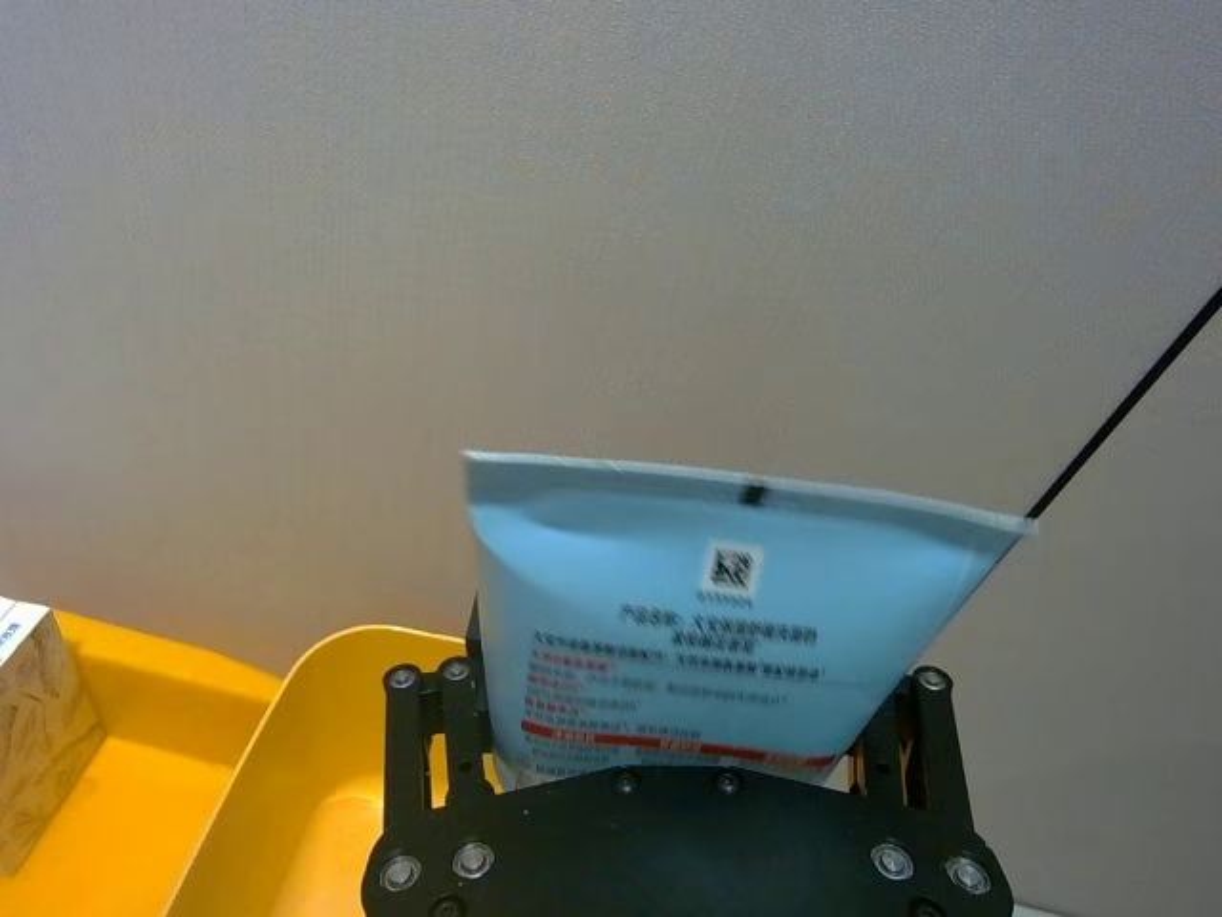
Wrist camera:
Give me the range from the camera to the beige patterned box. 30.0 cm
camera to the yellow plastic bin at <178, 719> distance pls 33.0 cm
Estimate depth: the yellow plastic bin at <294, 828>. 31.9 cm
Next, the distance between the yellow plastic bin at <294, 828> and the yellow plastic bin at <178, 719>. 7.2 cm
